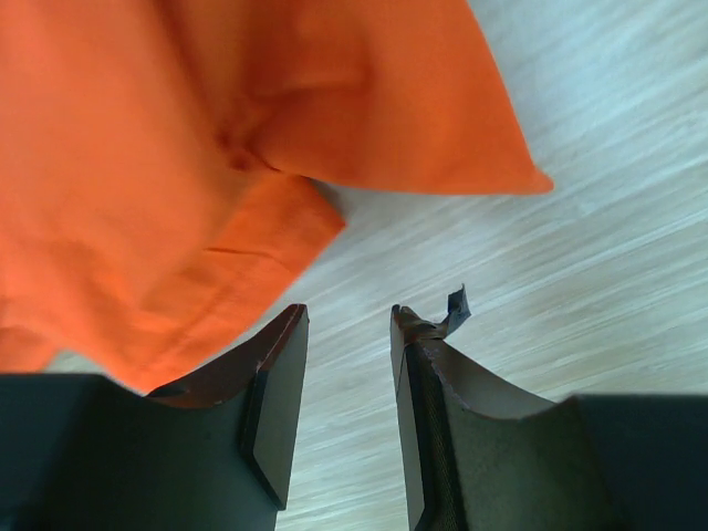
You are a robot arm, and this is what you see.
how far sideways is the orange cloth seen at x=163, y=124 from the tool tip Probably 7.2 centimetres left.
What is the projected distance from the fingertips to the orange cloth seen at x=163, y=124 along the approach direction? It's 6.6 centimetres.
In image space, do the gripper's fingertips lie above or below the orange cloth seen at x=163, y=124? The gripper's fingertips appear below the orange cloth seen at x=163, y=124 in the picture.
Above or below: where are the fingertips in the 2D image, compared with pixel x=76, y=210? The fingertips appear below pixel x=76, y=210 in the 2D image.
